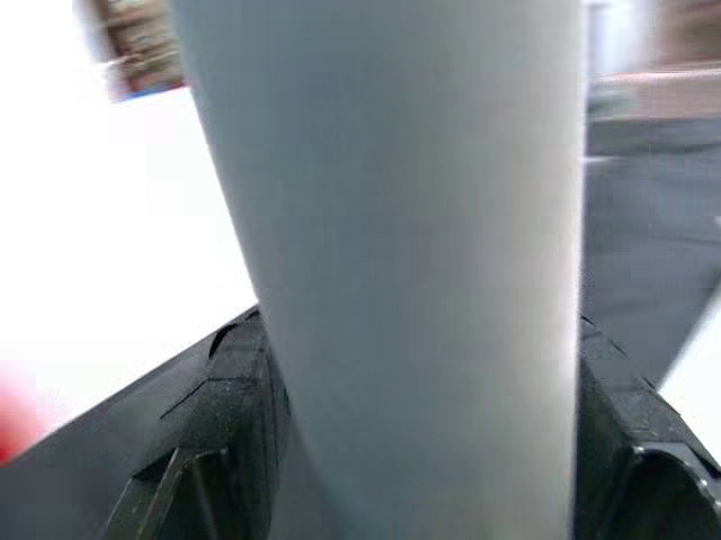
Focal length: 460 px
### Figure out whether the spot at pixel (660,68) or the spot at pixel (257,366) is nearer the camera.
I'd say the spot at pixel (257,366).

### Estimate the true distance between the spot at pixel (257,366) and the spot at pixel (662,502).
That's roughly 5.7 cm.

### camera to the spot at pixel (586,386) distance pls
Looks like 6.5 cm.

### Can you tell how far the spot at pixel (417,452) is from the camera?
Maybe 5.7 cm.

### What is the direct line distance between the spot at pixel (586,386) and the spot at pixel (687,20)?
That's roughly 103.5 cm.

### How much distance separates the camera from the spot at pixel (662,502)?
The depth is 5.7 cm.

